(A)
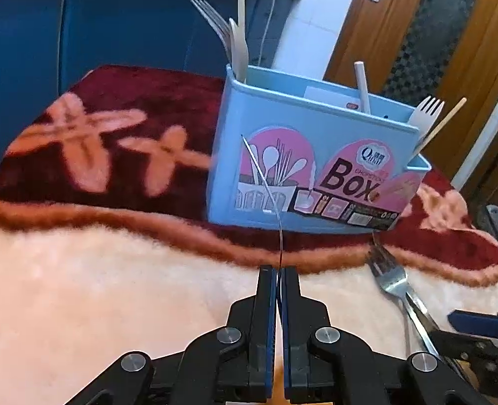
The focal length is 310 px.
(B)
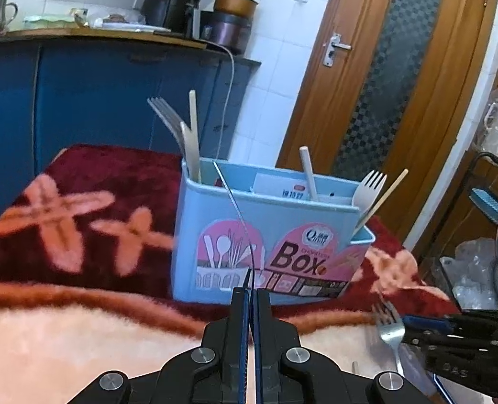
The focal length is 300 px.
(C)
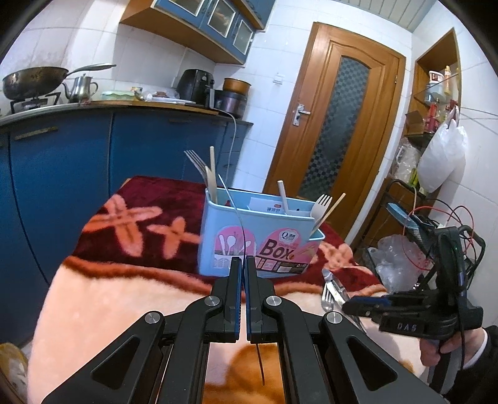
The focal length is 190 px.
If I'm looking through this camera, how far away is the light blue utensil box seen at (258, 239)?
Looks like 24.5 cm.

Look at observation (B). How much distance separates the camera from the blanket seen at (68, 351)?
It's 16.1 cm away.

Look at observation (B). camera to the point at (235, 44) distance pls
Somewhere near 133.6 cm.

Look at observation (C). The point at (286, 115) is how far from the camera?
The camera is 138.2 cm from the point at (286, 115).

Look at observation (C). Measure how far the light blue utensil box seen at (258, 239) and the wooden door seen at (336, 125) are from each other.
Estimated: 140.8 cm.

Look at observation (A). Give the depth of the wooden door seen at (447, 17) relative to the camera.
Close to 99.7 cm.

